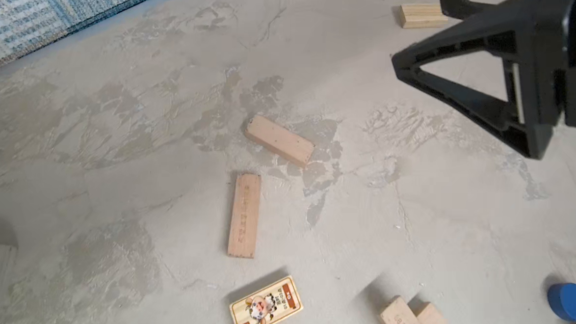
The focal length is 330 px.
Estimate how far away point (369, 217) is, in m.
0.34
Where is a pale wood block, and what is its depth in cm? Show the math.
Position in the image: (263, 130)
Edges: (248, 123), (310, 156)
Size in the image = sqrt((310 - 248)**2 + (156 - 123)**2) = 70 px
Physical size ~ 7.5 cm
Distance from the camera = focal length * physical size / size in the image = 330 * 7.5 / 70 = 35.4 cm
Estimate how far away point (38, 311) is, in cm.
29.1
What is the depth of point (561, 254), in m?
0.34
